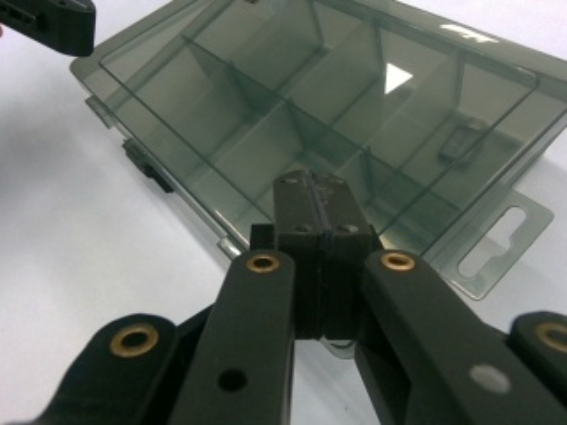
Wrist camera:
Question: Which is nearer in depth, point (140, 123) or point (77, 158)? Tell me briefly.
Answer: point (140, 123)

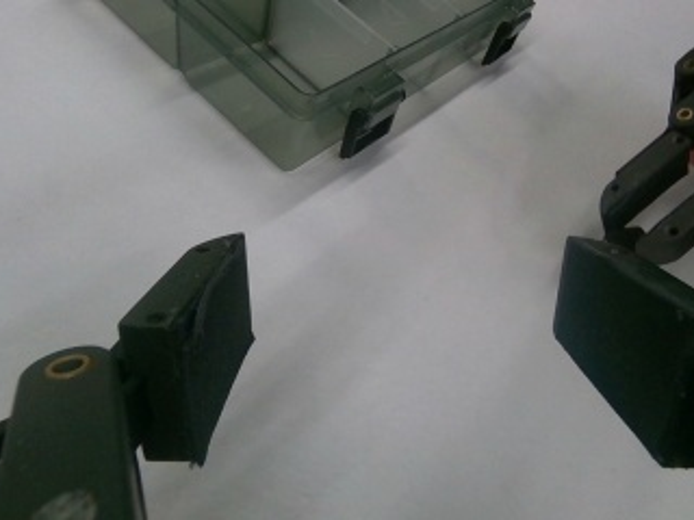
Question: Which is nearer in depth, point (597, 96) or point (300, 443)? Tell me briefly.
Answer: point (300, 443)

